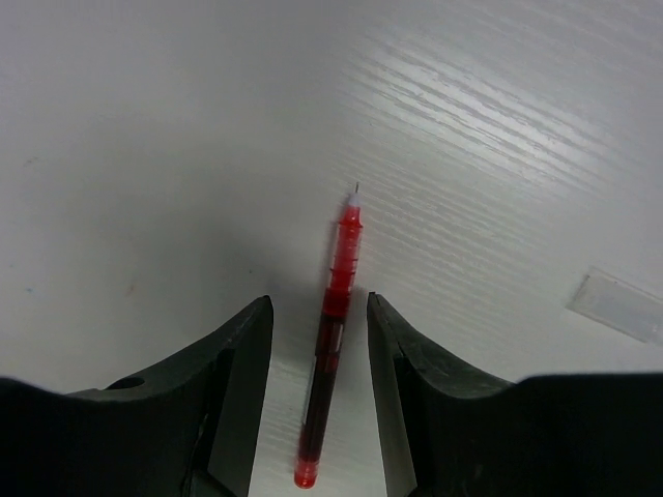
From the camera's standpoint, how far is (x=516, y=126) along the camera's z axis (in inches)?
5.87

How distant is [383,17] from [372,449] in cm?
17.0

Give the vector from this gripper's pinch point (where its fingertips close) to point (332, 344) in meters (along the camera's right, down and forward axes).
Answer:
(0.005, 0.017, 0.010)

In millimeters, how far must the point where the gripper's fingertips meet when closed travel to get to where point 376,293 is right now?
22

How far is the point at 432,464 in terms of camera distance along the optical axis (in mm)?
61

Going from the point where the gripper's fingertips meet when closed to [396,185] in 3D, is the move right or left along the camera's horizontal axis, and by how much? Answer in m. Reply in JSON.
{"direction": "right", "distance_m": 0.028}

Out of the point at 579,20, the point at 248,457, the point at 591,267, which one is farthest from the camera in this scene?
the point at 591,267

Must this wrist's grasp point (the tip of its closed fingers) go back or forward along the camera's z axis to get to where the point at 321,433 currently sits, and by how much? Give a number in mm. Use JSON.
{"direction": "forward", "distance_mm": 19}

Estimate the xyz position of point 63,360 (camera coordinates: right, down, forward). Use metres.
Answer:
(-0.107, 0.043, 0.160)

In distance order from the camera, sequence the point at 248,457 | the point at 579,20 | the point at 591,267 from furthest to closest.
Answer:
the point at 591,267 → the point at 579,20 → the point at 248,457

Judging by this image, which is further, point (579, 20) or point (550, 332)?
point (550, 332)

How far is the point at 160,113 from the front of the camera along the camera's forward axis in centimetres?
14.2

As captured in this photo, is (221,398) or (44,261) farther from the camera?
(44,261)

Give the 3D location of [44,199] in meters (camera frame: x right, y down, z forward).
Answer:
(-0.105, -0.019, 0.146)

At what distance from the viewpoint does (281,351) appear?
0.537 ft

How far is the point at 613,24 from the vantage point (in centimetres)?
14.3

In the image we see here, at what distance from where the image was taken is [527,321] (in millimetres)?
166

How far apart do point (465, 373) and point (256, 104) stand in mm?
112

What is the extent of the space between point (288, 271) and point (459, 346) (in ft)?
0.250

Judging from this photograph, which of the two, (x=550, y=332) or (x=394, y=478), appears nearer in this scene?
(x=394, y=478)

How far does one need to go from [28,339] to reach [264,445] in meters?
0.103

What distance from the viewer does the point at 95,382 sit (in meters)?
0.163

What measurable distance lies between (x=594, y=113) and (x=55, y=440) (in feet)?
0.587

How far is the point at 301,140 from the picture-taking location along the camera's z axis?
0.481ft

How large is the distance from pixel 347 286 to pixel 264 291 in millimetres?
32

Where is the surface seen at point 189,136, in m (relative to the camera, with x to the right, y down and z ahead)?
(-0.051, -0.041, 0.144)

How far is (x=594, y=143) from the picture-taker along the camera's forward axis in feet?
0.498
